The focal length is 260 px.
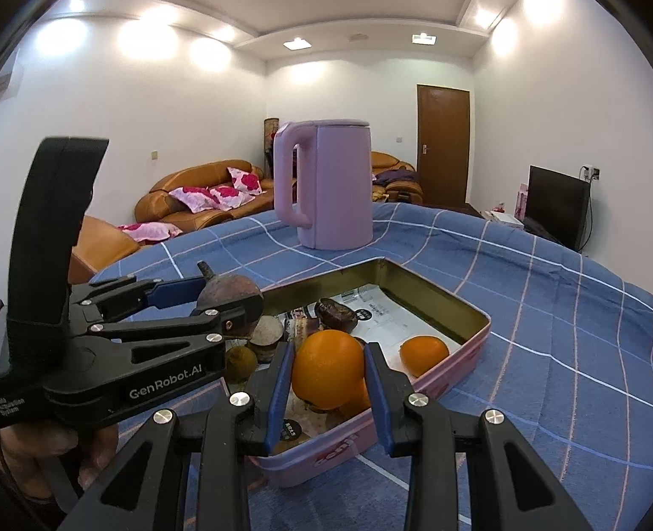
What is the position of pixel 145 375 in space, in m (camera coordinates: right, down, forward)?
(-0.064, 0.037, 0.069)

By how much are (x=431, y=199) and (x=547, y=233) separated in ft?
9.501

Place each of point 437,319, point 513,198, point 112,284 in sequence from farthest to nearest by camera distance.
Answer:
point 513,198 → point 437,319 → point 112,284

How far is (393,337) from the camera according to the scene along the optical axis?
0.235 metres

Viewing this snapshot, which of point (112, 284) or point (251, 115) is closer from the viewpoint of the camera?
point (112, 284)

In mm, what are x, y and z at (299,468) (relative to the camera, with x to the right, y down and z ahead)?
(-14, 104, 104)

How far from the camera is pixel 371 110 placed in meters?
3.691

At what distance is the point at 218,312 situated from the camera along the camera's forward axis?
0.125 metres

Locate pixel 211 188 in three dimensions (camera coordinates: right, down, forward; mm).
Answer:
(-1299, -893, 2685)

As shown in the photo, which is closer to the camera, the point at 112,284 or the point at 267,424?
the point at 267,424

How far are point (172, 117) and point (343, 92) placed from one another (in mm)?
2716

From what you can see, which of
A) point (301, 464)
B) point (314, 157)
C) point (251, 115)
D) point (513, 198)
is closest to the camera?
point (301, 464)

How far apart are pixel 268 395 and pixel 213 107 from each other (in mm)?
3844

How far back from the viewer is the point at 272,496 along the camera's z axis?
106mm

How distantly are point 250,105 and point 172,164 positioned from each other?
1952 millimetres

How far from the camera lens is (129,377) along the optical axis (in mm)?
63

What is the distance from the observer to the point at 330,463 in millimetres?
120

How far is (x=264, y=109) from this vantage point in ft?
12.970

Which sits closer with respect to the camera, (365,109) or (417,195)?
(417,195)

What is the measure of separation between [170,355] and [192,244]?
0.376m

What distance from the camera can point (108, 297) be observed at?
0.381ft

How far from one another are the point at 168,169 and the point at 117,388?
122.13 inches

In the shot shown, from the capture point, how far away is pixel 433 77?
317.0cm
